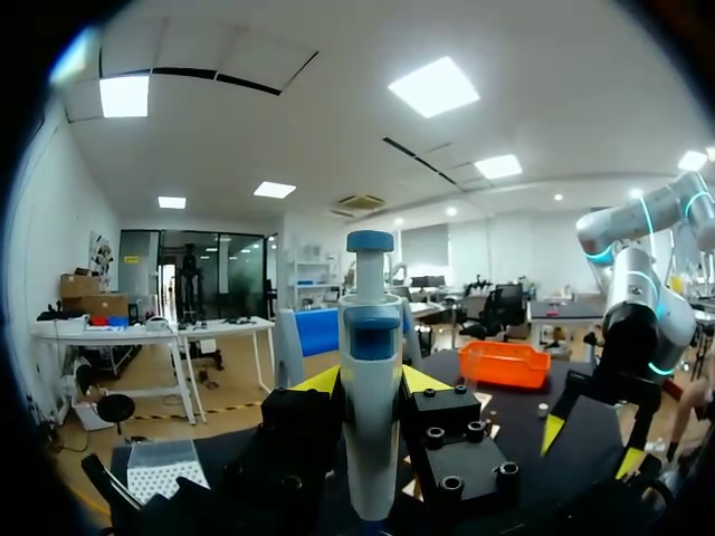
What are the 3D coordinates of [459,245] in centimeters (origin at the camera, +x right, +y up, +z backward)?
(227.6, 84.8, -559.7)

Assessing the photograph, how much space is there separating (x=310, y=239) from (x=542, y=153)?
486.8cm

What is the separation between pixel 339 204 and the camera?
473.0 cm

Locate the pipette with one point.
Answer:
(370, 413)

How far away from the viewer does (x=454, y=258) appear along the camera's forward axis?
5711mm

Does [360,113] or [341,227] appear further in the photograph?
[341,227]

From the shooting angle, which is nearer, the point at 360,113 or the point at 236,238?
the point at 360,113

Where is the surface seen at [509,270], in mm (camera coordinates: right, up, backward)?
(3183, 185, -4679)

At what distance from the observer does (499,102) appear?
147.5cm

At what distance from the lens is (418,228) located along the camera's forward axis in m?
6.41

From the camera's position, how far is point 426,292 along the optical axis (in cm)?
584.1

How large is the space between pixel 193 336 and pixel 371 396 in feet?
5.72

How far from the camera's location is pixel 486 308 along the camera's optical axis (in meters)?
2.47

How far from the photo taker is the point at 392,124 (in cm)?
207.1

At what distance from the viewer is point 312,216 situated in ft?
17.65

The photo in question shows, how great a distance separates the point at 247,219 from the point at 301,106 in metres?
4.39

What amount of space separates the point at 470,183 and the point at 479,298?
2004 millimetres

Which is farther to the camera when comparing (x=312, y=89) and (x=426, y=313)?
(x=426, y=313)
